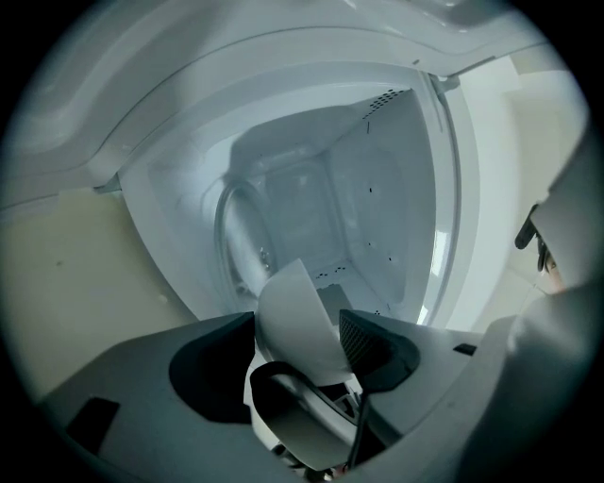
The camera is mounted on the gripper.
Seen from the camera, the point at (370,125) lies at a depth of 0.109 m.
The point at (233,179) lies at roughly 0.170 m from the camera.
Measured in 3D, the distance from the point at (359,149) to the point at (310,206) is 0.179 m.
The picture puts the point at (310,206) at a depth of 0.324 m.
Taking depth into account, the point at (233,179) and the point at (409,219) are 0.211 m apart.
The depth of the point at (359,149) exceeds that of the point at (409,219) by 0.036 m.
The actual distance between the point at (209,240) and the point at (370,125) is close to 0.179 m.
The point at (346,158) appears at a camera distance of 0.202 m.
